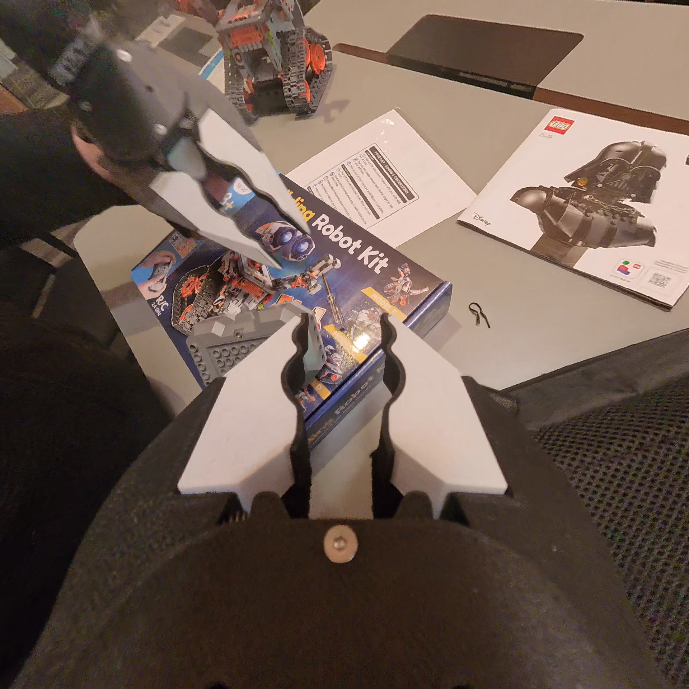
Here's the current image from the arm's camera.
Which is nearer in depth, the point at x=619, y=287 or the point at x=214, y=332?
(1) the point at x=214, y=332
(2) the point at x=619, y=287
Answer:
1
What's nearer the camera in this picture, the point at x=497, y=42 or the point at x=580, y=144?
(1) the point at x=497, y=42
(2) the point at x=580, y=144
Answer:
2
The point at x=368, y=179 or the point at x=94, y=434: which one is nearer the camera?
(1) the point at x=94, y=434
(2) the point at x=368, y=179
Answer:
1
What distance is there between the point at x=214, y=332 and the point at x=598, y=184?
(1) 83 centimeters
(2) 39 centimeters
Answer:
2
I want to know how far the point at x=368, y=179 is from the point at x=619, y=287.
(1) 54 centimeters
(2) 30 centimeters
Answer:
2
